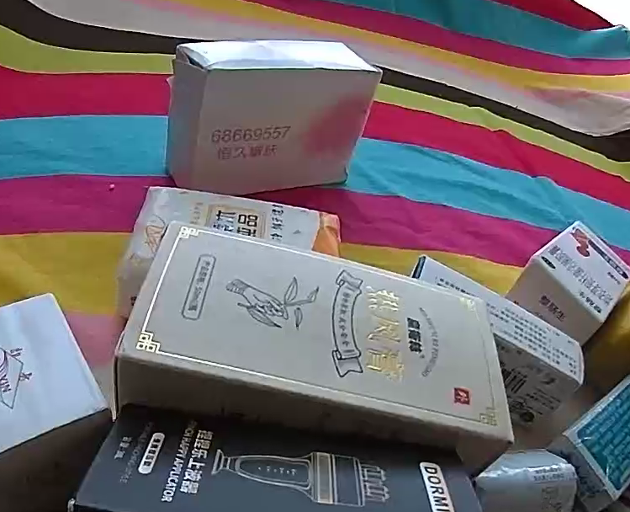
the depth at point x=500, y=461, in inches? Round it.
About 5 in from the camera.
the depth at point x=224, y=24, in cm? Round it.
Maybe 44 cm.
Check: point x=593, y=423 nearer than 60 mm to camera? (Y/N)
N.
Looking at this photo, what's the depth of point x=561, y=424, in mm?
It's roughly 193 mm from the lens.
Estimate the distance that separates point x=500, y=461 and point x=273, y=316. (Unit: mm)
Roughly 81 mm.
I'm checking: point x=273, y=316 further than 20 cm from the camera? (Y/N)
N.
